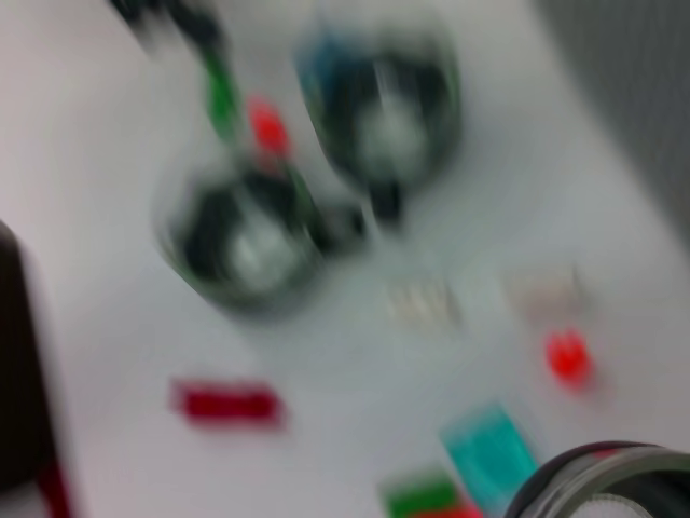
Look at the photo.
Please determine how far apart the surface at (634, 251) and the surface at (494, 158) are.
10.4 cm.
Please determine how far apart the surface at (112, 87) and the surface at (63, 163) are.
7.3 cm.
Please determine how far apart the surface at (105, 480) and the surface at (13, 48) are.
37.5 cm.
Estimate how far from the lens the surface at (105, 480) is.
38.2 cm.
